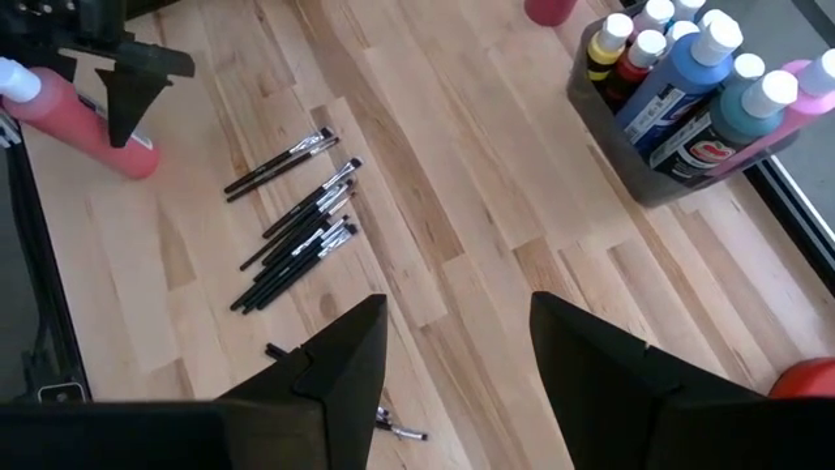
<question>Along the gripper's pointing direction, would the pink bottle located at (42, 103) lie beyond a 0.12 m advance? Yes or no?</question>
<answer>Yes.</answer>
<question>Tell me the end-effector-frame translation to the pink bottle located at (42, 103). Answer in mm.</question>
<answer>left 329, up 38, forward 266</answer>
